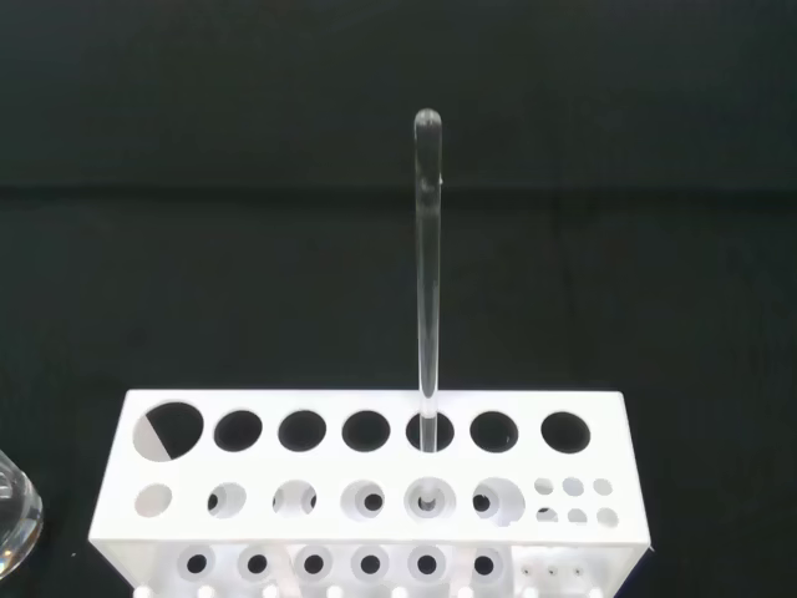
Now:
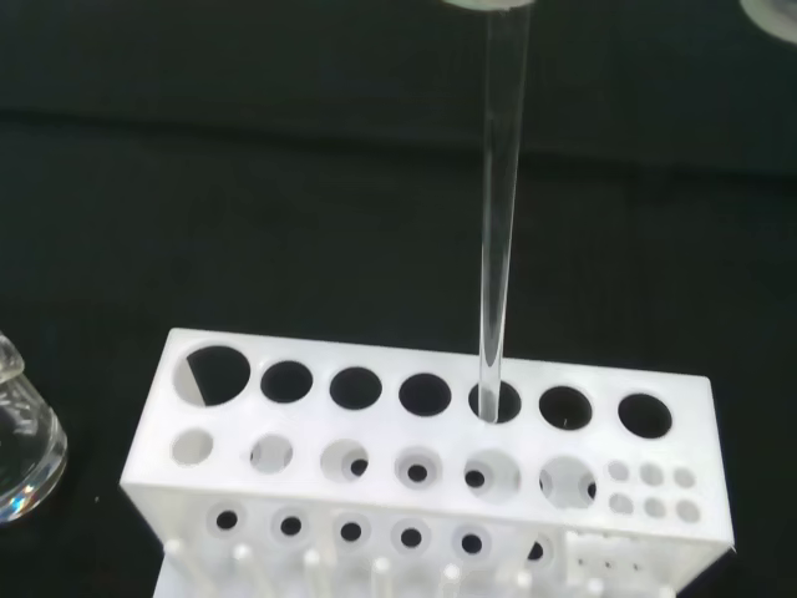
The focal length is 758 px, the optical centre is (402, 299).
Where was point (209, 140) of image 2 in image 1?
[160, 201]
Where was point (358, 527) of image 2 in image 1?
[320, 559]
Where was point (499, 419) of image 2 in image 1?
[438, 446]
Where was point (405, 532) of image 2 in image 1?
[364, 559]
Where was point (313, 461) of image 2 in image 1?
[265, 503]
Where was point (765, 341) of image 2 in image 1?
[688, 349]
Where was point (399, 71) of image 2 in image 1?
[336, 121]
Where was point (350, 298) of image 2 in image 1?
[302, 341]
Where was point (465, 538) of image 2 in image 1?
[420, 560]
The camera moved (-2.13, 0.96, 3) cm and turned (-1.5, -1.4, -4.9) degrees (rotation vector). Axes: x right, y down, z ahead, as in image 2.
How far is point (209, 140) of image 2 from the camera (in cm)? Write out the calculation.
Match in image 1: (160, 201)
Lens distortion: small
With the camera's turn undone = (160, 201) rotated by (1.5, 1.4, 4.9) degrees = (189, 162)
Shift in y = 162 - 140 = 22 px
Pixels from centre = 162 - 299 = -137 px
Depth = (focal length * move down - pixels from centre * move ahead) / shift = (758 * 0.96 - (-137) * 3) / 22 = (727.68 - (-411)) / 22 = 1138.68 / 22 = 51.8 cm
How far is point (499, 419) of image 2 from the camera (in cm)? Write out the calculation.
Match in image 1: (438, 446)
Lens distortion: small
With the camera's turn undone = (438, 446) rotated by (1.5, 1.4, 4.9) degrees = (445, 429)
Shift in x = 445 - 499 = -54 px
Pixels from centre = 445 - 402 = 43 px
Depth = (focal length * move right - pixels from centre * move ahead) / shift = (758 * (-2.13) - 43 * 3) / (-54) = (-1614.54 - 129) / (-54) = -1743.54 / (-54) = 32.3 cm
